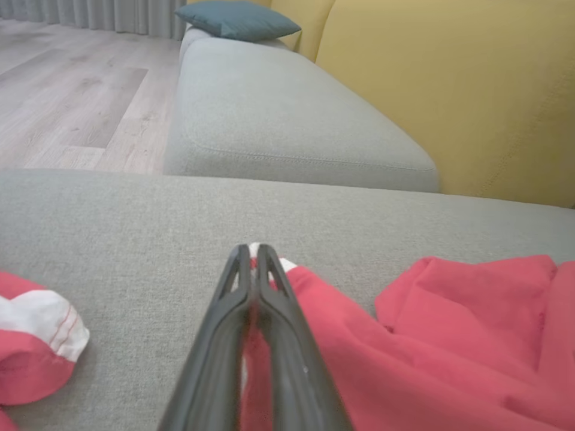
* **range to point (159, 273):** 20.7 centimeters
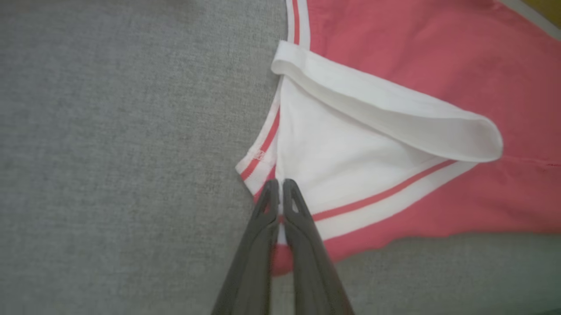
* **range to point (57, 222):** 8.7 centimeters
